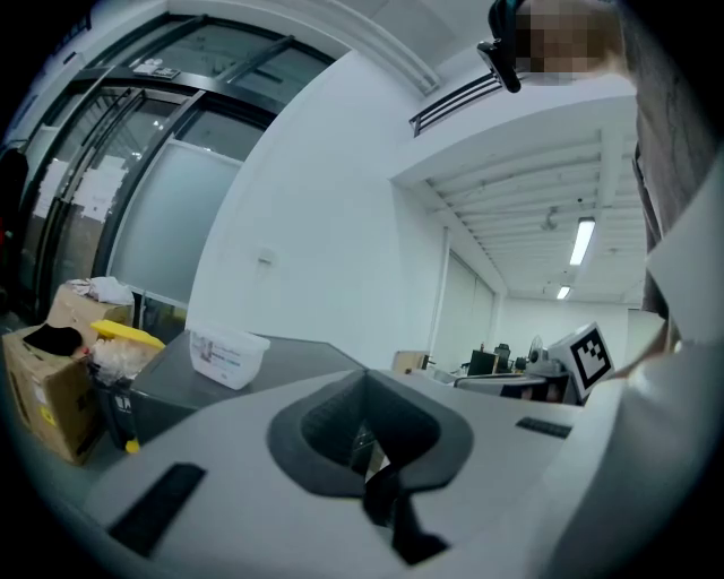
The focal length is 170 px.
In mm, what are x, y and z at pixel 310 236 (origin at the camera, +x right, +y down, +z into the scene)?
(-355, -344, 1106)

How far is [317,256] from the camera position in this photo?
1.140m

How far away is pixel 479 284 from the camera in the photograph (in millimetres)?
3359

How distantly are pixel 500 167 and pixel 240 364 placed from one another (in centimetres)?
220.5

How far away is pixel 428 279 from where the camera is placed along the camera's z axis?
6.257 ft

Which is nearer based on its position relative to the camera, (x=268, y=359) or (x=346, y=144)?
(x=268, y=359)

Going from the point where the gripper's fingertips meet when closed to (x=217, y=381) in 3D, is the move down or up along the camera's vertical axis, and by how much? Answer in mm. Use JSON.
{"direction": "down", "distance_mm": 119}

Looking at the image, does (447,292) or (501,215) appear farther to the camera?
(447,292)

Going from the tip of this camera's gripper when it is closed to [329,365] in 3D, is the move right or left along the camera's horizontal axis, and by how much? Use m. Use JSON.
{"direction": "left", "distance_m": 0.113}

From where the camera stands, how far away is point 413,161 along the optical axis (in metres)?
1.313

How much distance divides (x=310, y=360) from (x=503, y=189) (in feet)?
7.565

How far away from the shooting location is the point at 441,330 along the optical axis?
2388 millimetres

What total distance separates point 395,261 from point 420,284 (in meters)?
0.457

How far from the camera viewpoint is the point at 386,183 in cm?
148.1

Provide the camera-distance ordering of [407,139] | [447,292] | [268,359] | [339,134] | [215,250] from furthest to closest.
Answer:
[447,292] > [407,139] > [339,134] > [215,250] > [268,359]

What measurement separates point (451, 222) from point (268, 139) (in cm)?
229.1

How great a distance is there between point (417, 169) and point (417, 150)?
7.29 inches

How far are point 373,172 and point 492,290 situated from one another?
447.5cm

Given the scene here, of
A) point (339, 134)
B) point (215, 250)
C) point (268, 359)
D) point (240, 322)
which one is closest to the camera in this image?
point (268, 359)

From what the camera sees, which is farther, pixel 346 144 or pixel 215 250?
pixel 346 144

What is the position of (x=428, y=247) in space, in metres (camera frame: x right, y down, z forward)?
(0.762, -0.472, 1.891)

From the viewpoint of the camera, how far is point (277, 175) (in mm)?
947

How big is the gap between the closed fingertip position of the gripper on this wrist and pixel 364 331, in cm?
131.8

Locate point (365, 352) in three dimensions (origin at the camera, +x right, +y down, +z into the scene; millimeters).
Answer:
(27, 556, 1406)

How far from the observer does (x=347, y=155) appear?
122.7 centimetres

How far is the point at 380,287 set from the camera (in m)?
1.471

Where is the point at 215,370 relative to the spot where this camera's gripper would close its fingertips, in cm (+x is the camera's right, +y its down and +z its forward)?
(-27.0, 9.5, 12.0)
